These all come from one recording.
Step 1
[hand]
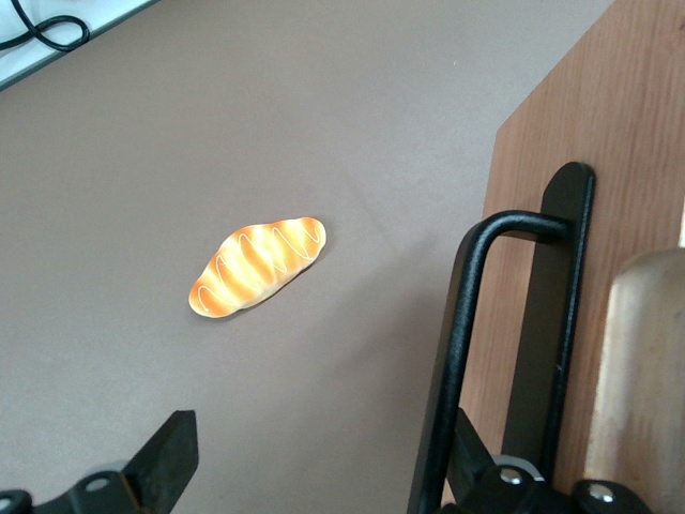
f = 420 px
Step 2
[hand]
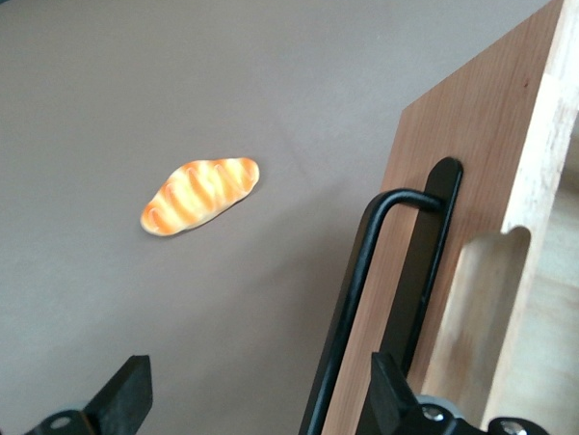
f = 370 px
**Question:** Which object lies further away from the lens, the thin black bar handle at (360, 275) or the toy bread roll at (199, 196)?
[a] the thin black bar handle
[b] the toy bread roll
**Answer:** b

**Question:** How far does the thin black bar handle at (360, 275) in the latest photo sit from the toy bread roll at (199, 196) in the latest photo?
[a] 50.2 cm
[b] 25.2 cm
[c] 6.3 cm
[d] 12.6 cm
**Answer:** b

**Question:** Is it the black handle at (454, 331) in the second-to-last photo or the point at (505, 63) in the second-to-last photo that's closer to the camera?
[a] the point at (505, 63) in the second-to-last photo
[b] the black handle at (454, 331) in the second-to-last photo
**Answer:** b

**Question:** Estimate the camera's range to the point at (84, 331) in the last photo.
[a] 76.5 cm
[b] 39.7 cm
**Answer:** b

